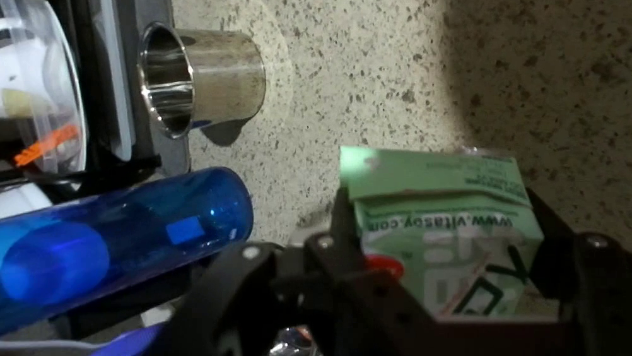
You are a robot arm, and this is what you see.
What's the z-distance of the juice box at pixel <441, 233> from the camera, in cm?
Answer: about 13.4 cm
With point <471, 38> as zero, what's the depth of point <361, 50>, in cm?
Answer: about 6.0 cm
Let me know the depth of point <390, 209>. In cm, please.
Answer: about 14.1 cm
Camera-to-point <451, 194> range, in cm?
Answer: about 14.5 cm
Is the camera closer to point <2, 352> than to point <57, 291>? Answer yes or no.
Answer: no
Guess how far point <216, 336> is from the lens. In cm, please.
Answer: about 9.1 cm
